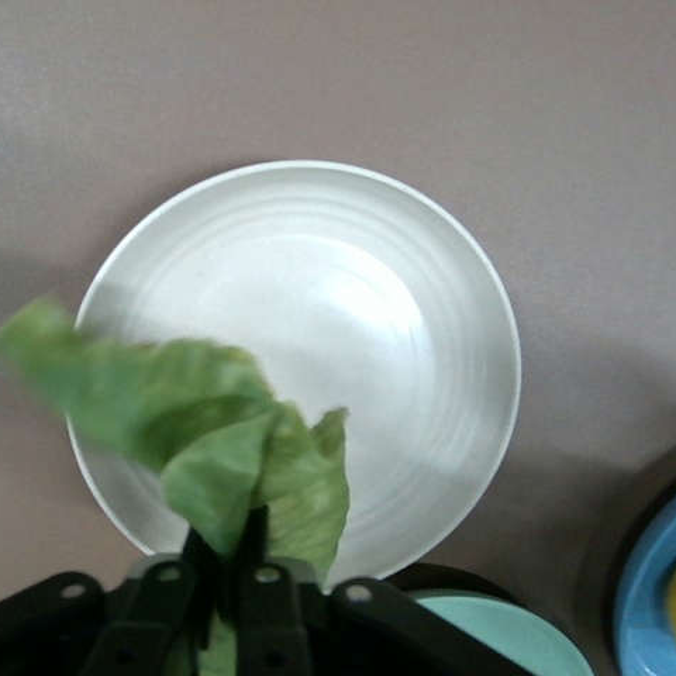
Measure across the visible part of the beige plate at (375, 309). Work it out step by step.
Real span ≈ 19.2 cm
Edge pixels: (189, 188), (481, 494)
Span in pixels = √((481 − 189)² + (494 − 188)²) = 423 px
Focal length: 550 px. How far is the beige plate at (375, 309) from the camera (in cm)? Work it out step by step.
Distance from the camera = focal length × real span / span in pixels = 550 × 19.2 / 423 = 25.0 cm
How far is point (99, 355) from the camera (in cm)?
15.4
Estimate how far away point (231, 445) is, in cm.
13.5
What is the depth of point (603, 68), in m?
0.242
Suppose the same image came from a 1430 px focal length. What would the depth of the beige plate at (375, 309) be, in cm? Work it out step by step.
Distance from the camera = focal length × real span / span in pixels = 1430 × 19.2 / 423 = 64.9 cm
